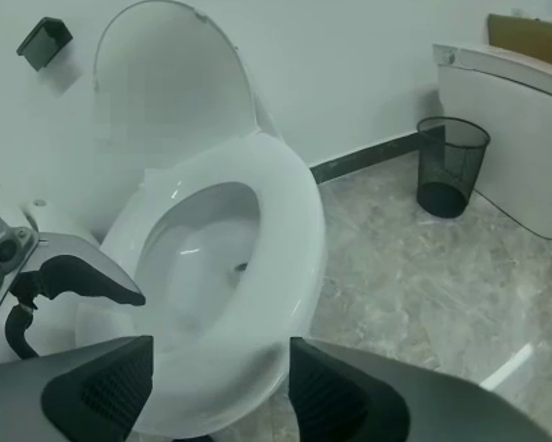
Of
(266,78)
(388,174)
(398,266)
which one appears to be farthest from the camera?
(388,174)

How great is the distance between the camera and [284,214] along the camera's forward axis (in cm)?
20.3

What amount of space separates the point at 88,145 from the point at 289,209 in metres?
0.91

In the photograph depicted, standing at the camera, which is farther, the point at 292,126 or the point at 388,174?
the point at 388,174

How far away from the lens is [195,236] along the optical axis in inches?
16.63

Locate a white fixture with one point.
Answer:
(538, 140)

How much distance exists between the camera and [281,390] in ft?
1.25

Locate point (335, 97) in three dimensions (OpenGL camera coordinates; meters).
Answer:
(0.250, 0.483, -0.757)

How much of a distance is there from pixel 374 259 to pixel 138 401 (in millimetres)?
659

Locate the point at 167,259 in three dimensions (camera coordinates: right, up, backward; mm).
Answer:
(-200, -71, -331)

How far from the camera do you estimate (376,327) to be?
0.46 metres

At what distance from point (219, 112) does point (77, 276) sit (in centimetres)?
41.4

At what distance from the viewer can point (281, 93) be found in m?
0.71

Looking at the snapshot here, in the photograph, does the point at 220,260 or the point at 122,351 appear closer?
the point at 122,351

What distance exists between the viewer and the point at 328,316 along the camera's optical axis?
510mm

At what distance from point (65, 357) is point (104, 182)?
98.3 cm

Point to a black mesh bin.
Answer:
[451, 166]

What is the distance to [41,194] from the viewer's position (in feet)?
1.93

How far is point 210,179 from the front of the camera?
1.219ft
